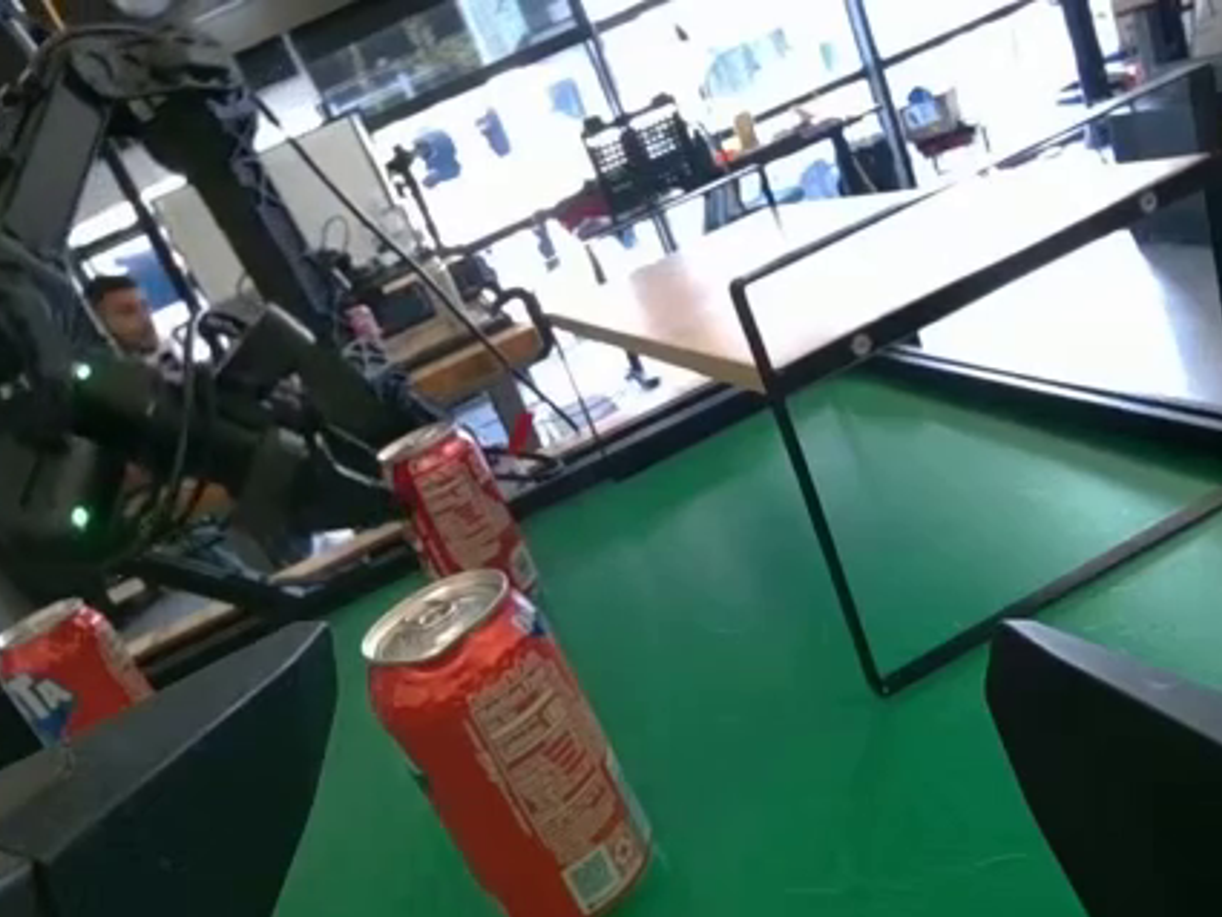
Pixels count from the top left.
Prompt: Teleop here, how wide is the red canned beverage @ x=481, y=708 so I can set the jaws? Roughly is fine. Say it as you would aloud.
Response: six centimetres

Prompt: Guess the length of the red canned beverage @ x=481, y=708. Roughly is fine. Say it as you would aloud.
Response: thirteen centimetres

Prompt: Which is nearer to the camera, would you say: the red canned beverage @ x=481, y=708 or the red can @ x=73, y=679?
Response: the red canned beverage

